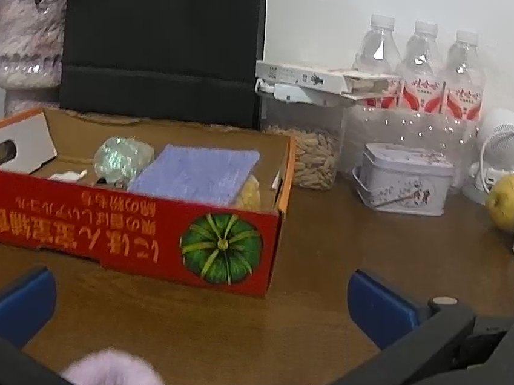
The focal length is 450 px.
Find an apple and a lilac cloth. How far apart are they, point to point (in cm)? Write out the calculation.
Apple: at (510, 194), depth ~ 42.1 cm
Lilac cloth: at (203, 175), depth ~ 39.1 cm
Offset in the image plane ~ 34.5 cm
Depth offset = 42.1 - 39.1 = 3.0 cm
Total distance = sqrt(offset in the image plane**2 + depth offset**2) = sqrt(34.5**2 + 3.0**2) = 34.6 cm
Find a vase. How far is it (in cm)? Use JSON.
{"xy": [28, 11], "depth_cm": 53.6}
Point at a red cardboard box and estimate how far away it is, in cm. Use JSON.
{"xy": [8, 203], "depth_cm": 34.6}
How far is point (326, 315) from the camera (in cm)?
30.4
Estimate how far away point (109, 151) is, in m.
0.471
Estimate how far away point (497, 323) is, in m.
0.077
